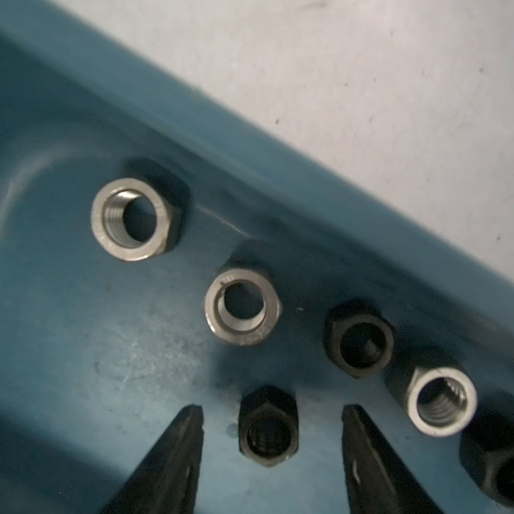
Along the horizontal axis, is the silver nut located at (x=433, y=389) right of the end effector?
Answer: yes
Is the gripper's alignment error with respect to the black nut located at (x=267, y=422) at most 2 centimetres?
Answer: yes
